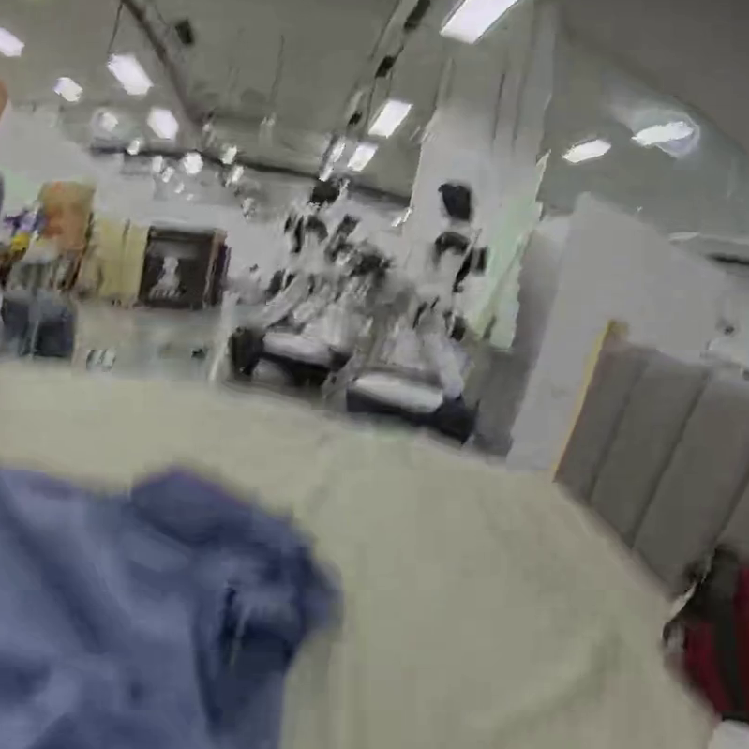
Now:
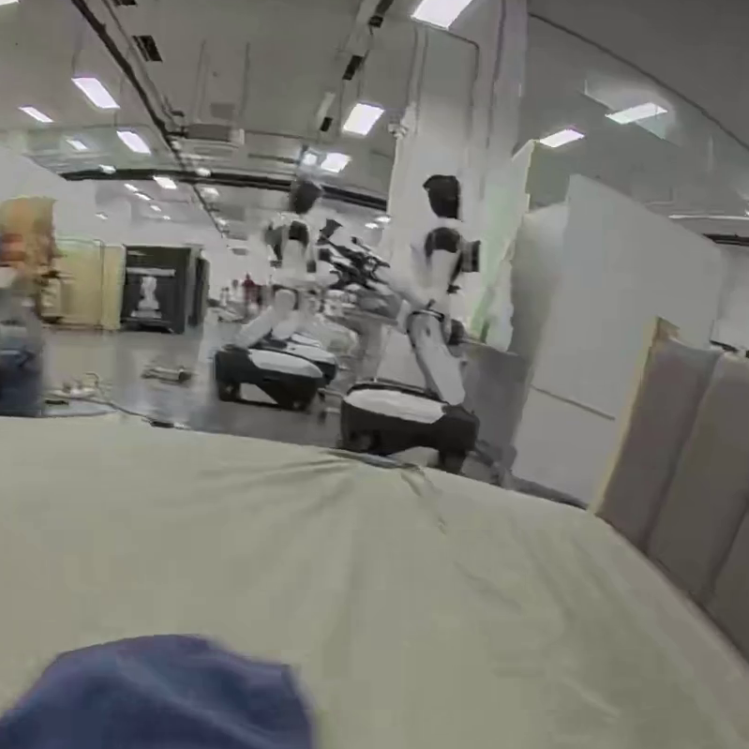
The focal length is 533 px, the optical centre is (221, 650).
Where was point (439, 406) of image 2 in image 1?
[439, 395]
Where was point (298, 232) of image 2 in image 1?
[316, 224]
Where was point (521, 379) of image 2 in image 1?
[521, 376]
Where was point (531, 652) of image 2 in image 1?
[454, 537]
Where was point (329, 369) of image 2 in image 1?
[340, 355]
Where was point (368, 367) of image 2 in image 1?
[377, 355]
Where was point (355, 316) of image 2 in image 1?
[368, 307]
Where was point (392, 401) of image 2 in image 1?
[395, 388]
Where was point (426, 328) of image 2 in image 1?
[432, 323]
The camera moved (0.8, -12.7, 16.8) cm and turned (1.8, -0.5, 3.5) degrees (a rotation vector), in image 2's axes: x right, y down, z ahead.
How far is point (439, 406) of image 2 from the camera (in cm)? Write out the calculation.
In image 1: (439, 395)
Lens distortion: too large to triangulate
Estimated depth ≈ 231.6 cm
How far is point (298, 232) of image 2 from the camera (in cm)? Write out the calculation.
In image 1: (316, 224)
Lens distortion: too large to triangulate
Estimated depth ≈ 251.3 cm
